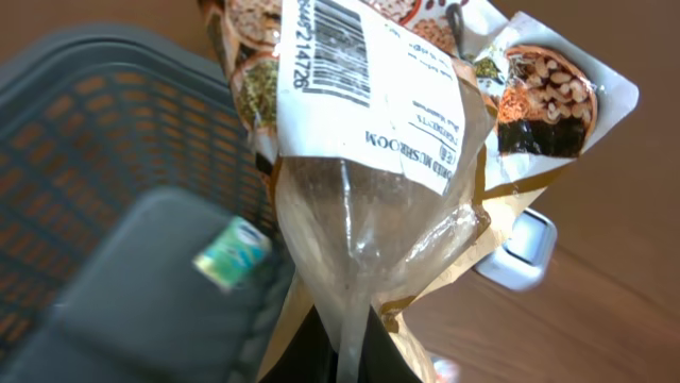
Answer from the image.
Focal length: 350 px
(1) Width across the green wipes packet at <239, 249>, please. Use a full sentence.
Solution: The green wipes packet at <239, 249> has a width of 0.07 m.
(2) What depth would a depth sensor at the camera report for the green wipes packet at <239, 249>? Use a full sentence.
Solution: The z-distance from the camera to the green wipes packet at <239, 249> is 0.39 m.
